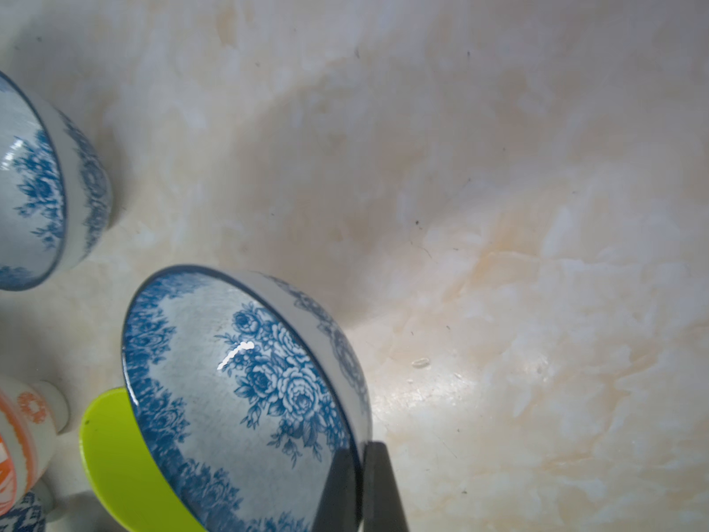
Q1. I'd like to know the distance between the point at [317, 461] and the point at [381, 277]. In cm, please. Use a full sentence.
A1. Going straight from the point at [317, 461] to the point at [381, 277] covers 9.8 cm.

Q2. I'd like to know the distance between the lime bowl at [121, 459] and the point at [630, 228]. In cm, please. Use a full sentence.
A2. Going straight from the lime bowl at [121, 459] to the point at [630, 228] covers 34.4 cm.

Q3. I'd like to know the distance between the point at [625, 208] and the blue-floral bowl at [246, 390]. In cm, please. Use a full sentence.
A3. Going straight from the point at [625, 208] to the blue-floral bowl at [246, 390] covers 20.8 cm.

